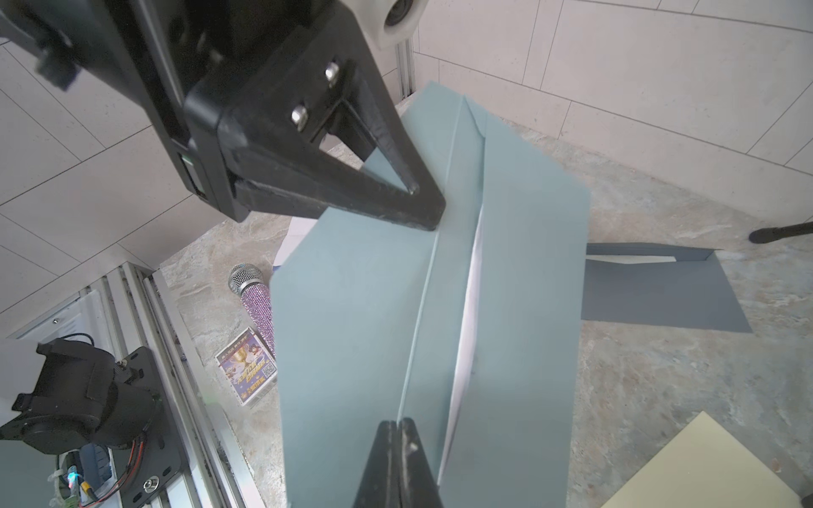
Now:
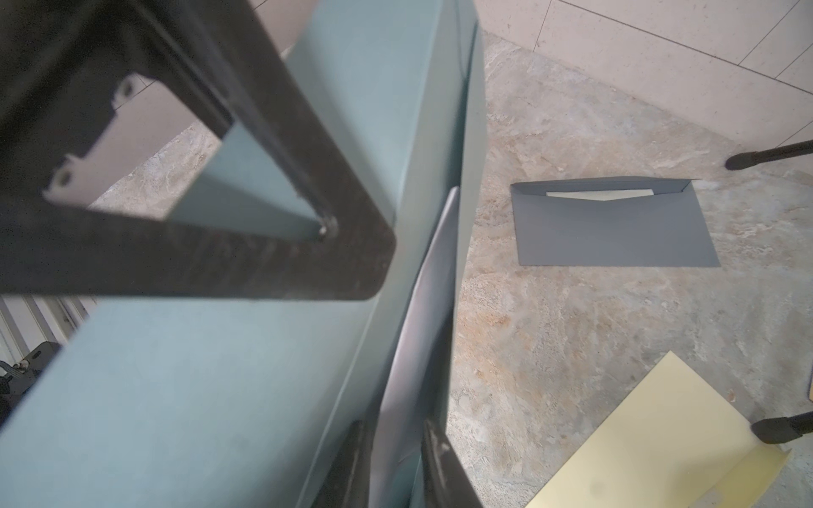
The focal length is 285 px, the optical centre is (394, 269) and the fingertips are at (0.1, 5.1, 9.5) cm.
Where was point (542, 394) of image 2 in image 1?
[569, 440]
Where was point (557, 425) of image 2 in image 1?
[584, 473]
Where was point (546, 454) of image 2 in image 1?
[573, 502]
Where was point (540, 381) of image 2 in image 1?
[566, 426]
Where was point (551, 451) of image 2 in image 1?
[578, 499]
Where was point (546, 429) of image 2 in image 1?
[572, 476]
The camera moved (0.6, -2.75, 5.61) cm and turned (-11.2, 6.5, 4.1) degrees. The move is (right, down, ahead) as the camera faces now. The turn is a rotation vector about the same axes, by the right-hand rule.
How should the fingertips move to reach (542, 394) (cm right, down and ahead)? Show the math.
Same point in image 1: (569, 440)
Lens distortion: small, but non-square pixels can throw off triangulation
Estimated depth ≈ 29.6 cm
Right of the camera ≈ 15.5 cm
Down from the camera ≈ 12.2 cm
Offset = (right, down, depth) − fingertips = (15.5, 12.2, 29.6) − (0.1, 5.1, 9.5) = (15.4, 7.1, 20.1) cm
Would the fingertips close on that exact spot? no
